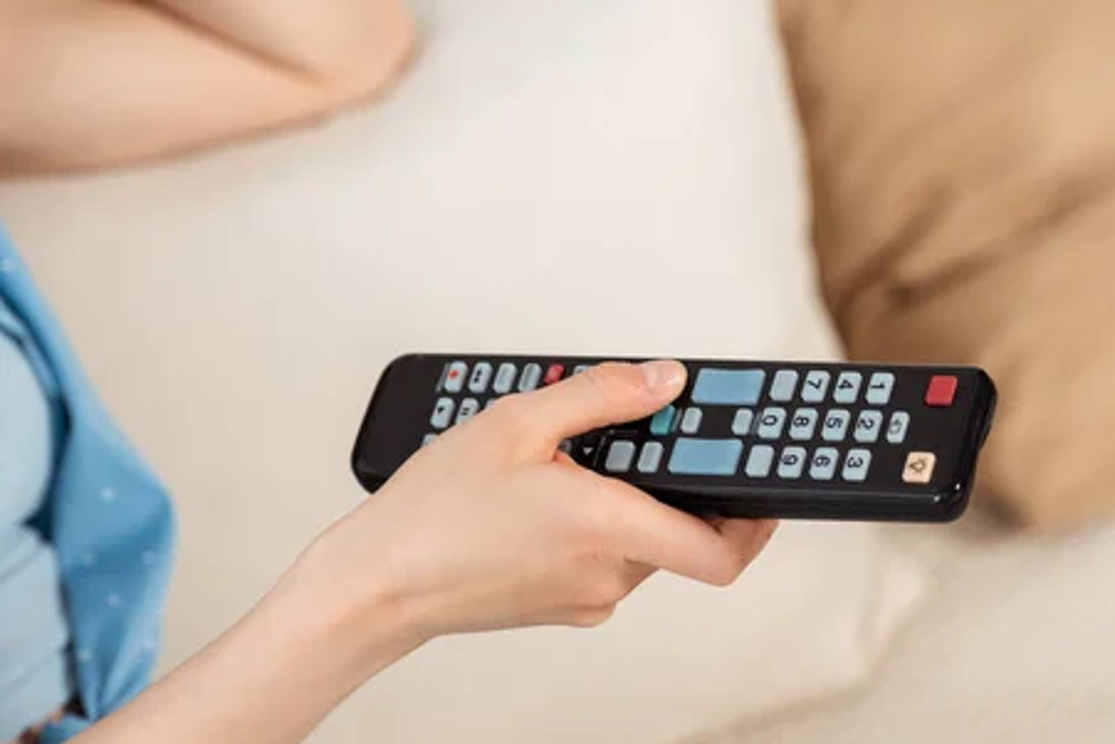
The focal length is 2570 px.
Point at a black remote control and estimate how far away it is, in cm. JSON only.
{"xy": [728, 433], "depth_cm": 89.7}
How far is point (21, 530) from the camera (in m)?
0.978
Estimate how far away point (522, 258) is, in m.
1.093
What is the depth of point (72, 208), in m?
1.019
